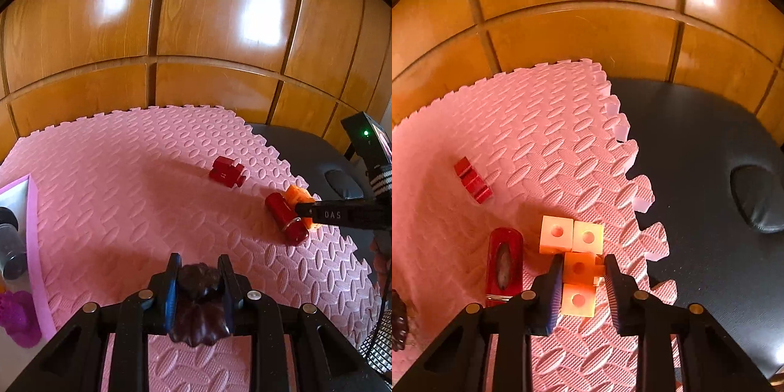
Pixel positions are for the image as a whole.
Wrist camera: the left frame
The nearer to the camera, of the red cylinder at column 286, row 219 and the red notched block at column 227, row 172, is the red cylinder.
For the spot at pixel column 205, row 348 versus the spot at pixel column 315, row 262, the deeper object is the spot at pixel column 315, row 262.
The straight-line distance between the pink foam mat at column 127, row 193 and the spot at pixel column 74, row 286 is 0.127 meters.
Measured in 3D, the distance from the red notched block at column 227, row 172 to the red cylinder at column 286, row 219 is 0.094 meters.
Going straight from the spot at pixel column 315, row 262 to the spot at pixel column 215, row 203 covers 0.144 meters.
